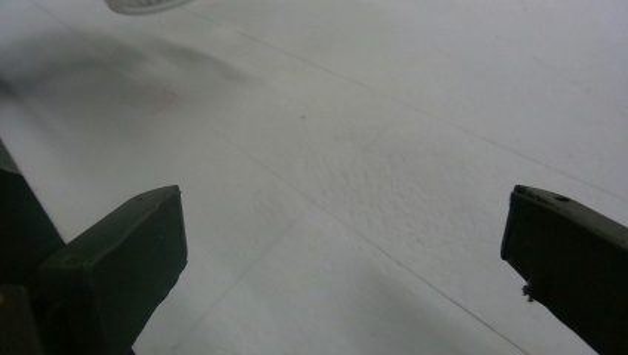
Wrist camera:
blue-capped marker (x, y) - Not in this picture
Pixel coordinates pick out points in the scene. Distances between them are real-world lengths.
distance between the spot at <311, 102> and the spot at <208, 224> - 0.11 m
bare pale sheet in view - Yes
